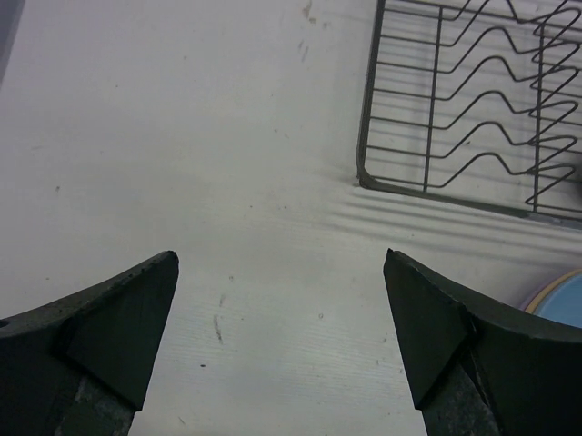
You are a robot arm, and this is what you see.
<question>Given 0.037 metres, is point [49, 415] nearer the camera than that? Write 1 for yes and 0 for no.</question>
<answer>0</answer>
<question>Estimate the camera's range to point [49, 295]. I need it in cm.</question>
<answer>33.1 centimetres.</answer>
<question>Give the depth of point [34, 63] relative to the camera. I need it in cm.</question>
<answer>36.3 centimetres.</answer>
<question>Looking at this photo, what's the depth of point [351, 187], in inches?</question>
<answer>14.0 inches.</answer>
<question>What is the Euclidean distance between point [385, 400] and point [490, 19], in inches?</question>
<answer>16.3 inches.</answer>
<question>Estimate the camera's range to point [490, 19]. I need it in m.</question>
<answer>0.385 metres.</answer>
